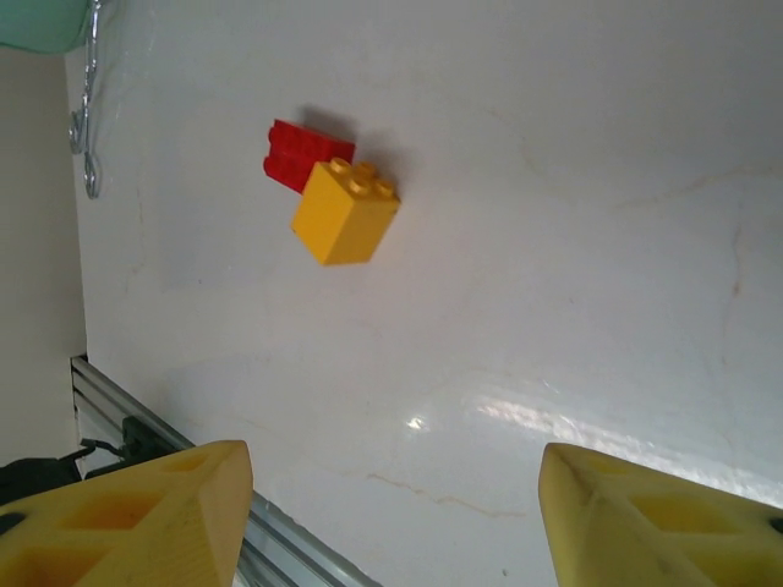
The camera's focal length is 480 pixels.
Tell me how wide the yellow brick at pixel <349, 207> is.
43 mm
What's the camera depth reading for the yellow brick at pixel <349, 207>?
212 mm
